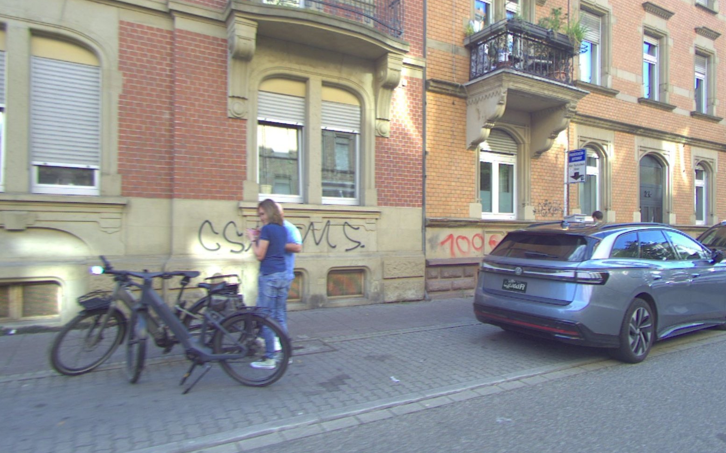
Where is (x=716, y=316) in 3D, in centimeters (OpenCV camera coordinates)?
(511, 125, 659)

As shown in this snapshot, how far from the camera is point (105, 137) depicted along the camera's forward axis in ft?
21.2

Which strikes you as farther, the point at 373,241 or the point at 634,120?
the point at 634,120

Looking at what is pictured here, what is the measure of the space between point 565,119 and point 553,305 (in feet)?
20.6

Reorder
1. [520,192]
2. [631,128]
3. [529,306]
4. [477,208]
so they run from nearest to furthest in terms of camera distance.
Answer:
[529,306], [477,208], [520,192], [631,128]

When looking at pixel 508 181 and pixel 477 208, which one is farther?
pixel 508 181

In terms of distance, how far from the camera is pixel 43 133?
627cm

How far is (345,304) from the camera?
8.01 metres

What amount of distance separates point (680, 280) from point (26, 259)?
8.38 m

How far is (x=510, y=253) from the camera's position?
17.9ft

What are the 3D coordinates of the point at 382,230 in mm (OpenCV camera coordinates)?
(360, 73, 8547)

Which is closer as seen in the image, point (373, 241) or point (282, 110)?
point (282, 110)

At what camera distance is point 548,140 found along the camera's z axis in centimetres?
1025

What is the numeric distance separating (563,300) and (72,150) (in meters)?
6.60

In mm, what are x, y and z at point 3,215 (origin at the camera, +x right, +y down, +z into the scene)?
(-4545, -129, 5899)

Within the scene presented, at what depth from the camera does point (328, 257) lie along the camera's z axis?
7893 mm

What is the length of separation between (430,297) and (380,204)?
6.57 ft

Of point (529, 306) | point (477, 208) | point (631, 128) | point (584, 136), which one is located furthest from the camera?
point (631, 128)

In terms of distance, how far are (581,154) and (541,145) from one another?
3.10 ft

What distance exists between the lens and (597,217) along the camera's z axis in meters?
9.88

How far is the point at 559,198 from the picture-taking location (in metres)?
11.0

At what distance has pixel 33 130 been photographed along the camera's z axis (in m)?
6.24

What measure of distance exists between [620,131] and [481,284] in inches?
368
